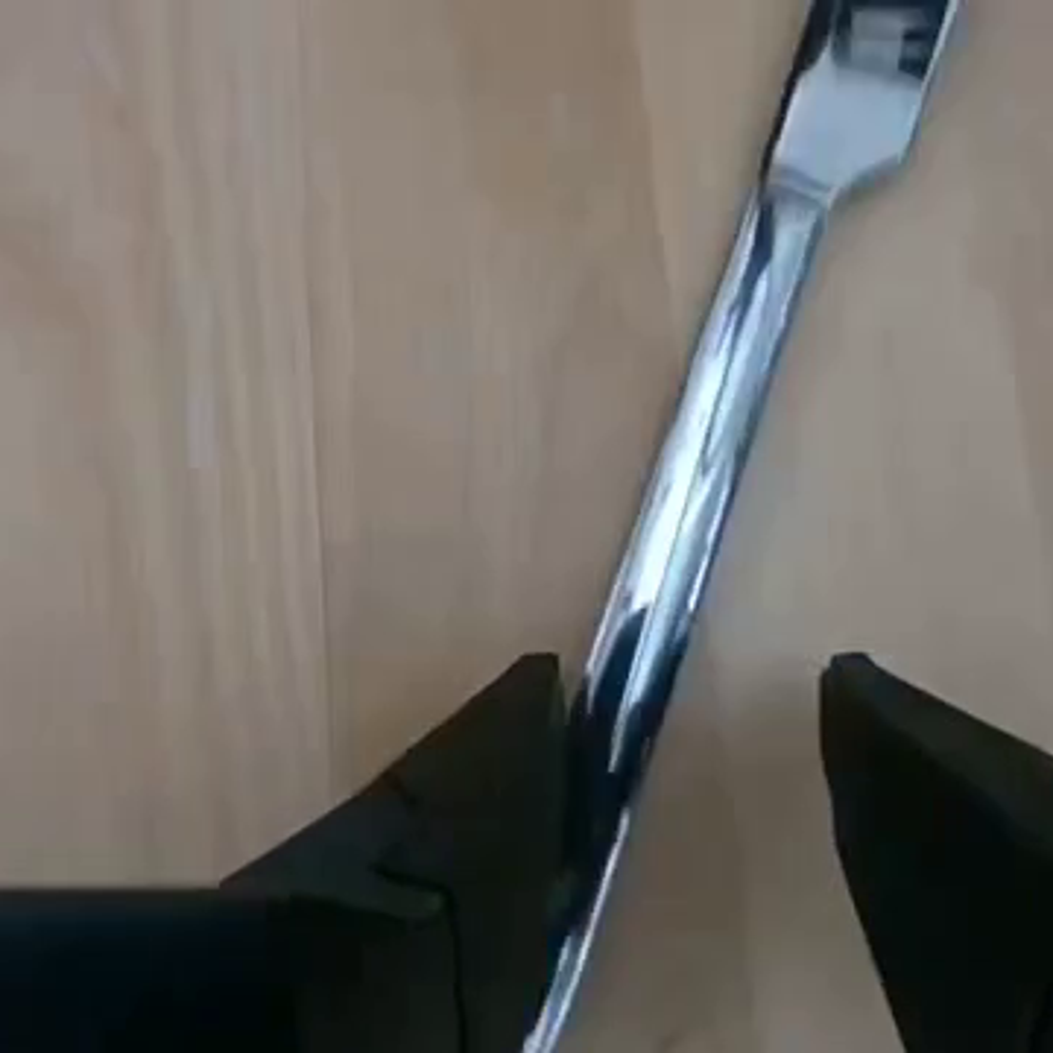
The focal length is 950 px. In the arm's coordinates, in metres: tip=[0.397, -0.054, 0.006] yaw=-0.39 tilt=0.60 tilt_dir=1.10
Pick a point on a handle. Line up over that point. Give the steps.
Handle: at (653, 586)
Spot straight below the gripper: (680, 699)
Offset right in the image ≈ -0.003 m
Offset up in the image ≈ 0.014 m
Image right, in the arm's axes = (cos(yaw), sin(yaw)) = (cos(-0.39), sin(-0.39)) = (0.925, -0.380)
Image up, in the arm's axes = (-sin(yaw), cos(yaw)) = (0.380, 0.925)
Move = offset right * image right + offset up * image up = -0.003 * (0.925, -0.380) + 0.014 * (0.380, 0.925) = (0.003, 0.014) m
New position = tip + move = (0.397, -0.054) + (0.003, 0.014) = (0.400, -0.040) m
Length of the move = sqrt(0.003^2 + 0.014^2) = 0.014 m
Lined up to begin with (within 0.02 m)? 0.014 < 0.02, so yes
